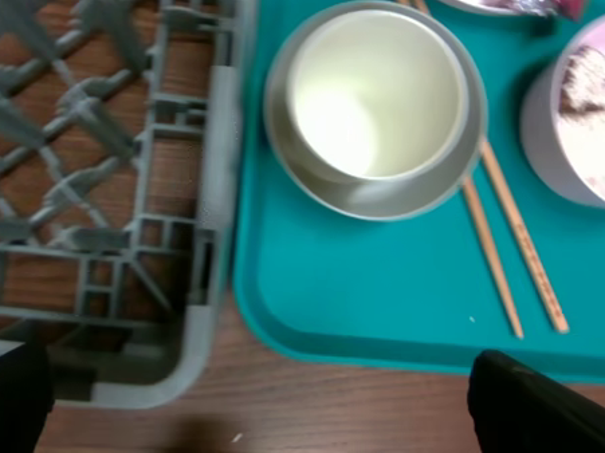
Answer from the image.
down or up in the image to bring the gripper closer to the small white cup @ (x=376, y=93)?
A. up B. down
A.
What's the sideways direction that gets the gripper clear of the small white cup?
A. right B. left
B.
Would you say the gripper sits to the left of the teal tray @ (x=364, y=292)?
A. No B. Yes
B.
